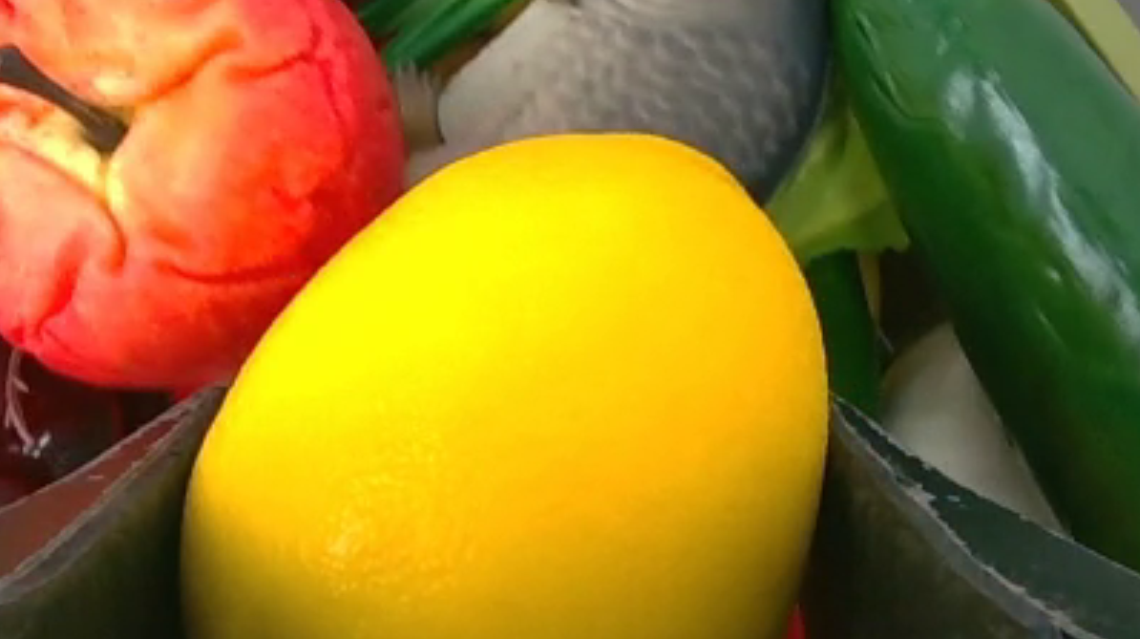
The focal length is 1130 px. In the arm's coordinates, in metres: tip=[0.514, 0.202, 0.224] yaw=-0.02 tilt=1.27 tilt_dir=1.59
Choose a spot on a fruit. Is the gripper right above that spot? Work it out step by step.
Fruit: at (505, 477)
Going straight down, the gripper lands at: (518, 416)
Gap right in the image ≈ 0.005 m
Gap up in the image ≈ -0.018 m
Image right, in the arm's axes = (cos(yaw), sin(yaw)) = (cos(-0.02), sin(-0.02)) = (1.000, -0.020)
Image up, in the arm's axes = (-sin(yaw), cos(yaw)) = (0.020, 1.000)
Move = gap right * image right + gap up * image up = 0.005 * (1.000, -0.020) + (-0.018) * (0.020, 1.000) = (0.005, -0.018) m
Goal = tip + move = (0.514, 0.202) + (0.005, -0.018) = (0.519, 0.184) m
Length of the move = sqrt(0.005^2 + (-0.018)^2) = 0.019 m
Lined up (within 0.02 m)? 0.019 < 0.02, so yes
